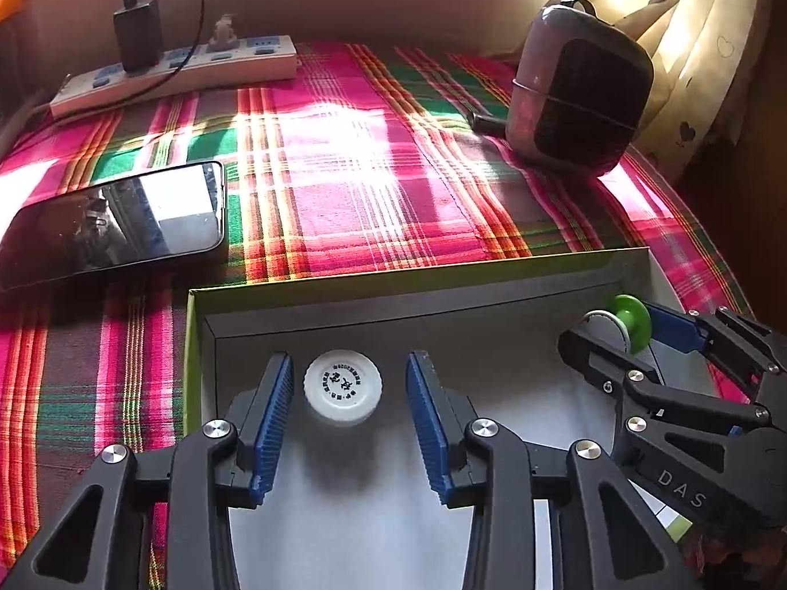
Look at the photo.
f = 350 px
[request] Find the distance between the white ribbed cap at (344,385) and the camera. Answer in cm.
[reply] 11.6 cm
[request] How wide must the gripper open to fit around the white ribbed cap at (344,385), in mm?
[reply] 27 mm
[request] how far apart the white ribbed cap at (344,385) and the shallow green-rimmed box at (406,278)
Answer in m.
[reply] 0.045 m
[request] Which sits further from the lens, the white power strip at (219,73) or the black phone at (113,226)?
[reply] the white power strip
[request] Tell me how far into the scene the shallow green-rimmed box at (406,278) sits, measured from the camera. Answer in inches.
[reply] 5.1 in
